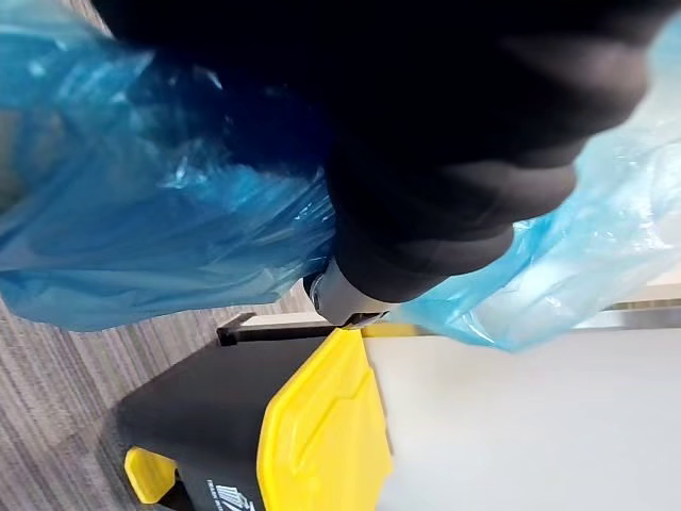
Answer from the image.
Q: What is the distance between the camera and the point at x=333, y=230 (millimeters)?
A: 91 mm
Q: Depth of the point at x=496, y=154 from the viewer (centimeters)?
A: 5.0 cm
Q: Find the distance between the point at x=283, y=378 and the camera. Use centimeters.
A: 47.5 cm
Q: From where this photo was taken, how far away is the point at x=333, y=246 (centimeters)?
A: 9.4 cm
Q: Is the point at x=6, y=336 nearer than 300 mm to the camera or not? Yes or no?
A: No
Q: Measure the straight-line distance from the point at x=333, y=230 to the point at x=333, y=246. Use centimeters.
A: 0.5 cm
